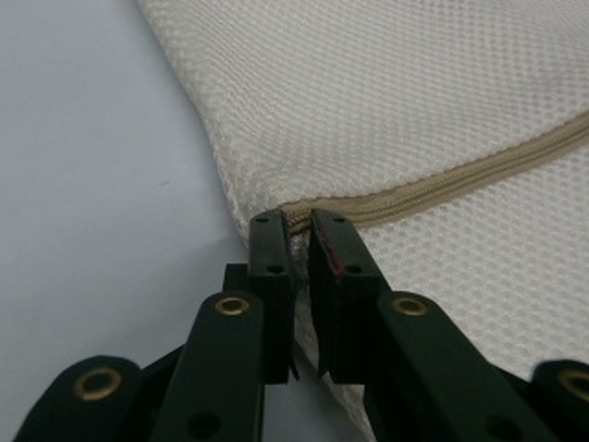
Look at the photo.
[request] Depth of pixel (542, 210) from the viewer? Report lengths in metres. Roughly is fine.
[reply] 0.18 metres
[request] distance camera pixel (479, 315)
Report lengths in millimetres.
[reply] 130 millimetres
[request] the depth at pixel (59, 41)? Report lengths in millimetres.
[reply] 170 millimetres
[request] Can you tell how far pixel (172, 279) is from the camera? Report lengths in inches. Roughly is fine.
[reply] 5 inches
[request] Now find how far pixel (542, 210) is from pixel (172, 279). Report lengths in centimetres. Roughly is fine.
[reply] 16 centimetres
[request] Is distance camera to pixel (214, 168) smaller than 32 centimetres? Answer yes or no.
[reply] yes
